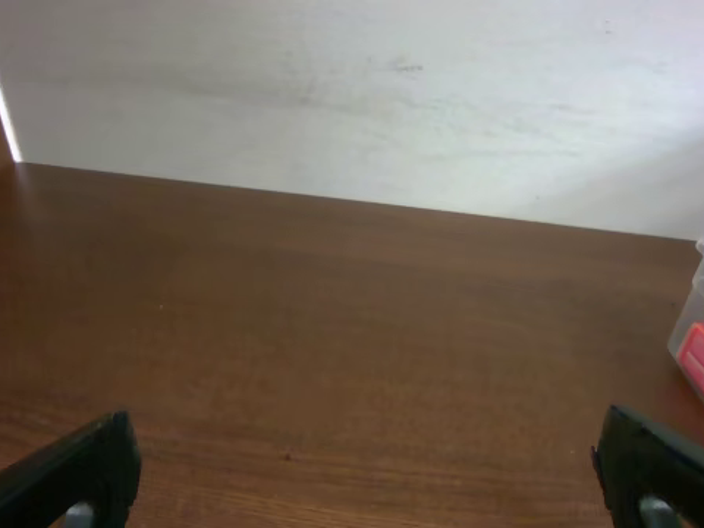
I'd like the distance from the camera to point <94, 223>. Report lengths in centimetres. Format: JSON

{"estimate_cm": 54}

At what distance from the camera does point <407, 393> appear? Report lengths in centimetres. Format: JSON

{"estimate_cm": 34}

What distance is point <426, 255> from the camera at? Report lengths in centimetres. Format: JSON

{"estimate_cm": 52}

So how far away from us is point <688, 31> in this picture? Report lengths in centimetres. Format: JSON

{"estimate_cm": 49}

